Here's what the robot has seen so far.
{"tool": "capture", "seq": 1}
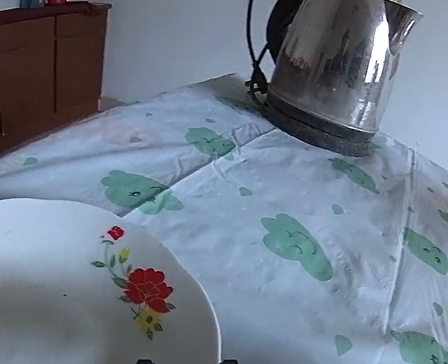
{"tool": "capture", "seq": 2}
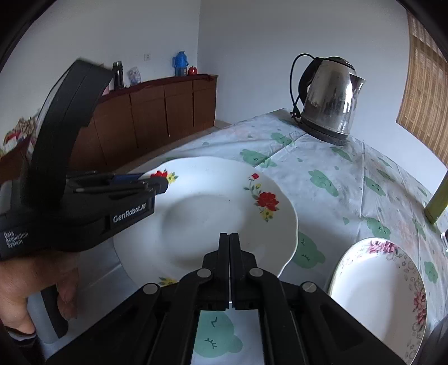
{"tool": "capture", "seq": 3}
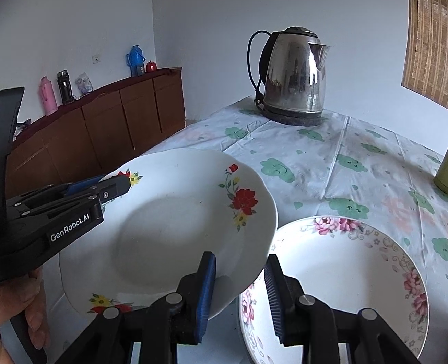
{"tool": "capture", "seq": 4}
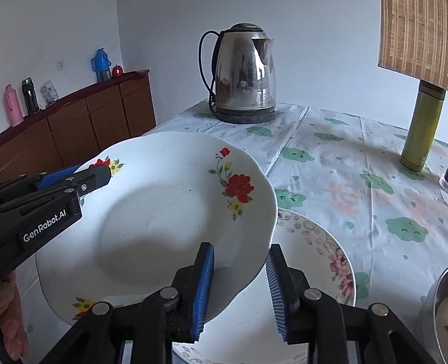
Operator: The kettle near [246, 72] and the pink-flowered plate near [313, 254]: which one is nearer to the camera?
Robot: the pink-flowered plate
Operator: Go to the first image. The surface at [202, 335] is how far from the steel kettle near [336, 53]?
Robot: 0.379 m
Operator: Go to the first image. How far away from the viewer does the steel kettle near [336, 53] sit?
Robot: 0.406 m
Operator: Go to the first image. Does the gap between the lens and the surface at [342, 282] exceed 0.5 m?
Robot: no
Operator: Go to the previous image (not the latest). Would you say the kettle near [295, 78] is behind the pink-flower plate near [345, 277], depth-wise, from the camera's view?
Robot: yes
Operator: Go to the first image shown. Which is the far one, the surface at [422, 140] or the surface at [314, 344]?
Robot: the surface at [422, 140]
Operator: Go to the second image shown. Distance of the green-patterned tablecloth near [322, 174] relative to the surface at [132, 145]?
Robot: 1.790 m
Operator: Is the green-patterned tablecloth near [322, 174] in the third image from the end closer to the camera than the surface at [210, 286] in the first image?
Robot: no
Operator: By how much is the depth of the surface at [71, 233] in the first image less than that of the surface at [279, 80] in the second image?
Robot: 1.284 m
